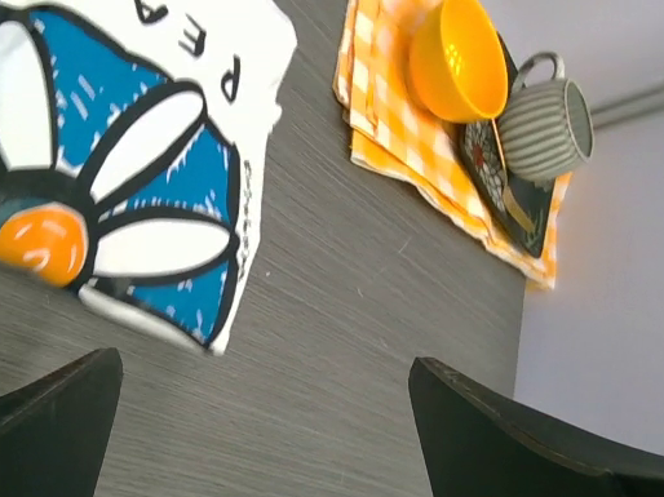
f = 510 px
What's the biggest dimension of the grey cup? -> approximately 13.2 cm
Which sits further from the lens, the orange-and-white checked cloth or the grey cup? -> the grey cup
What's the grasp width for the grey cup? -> approximately 9.4 cm
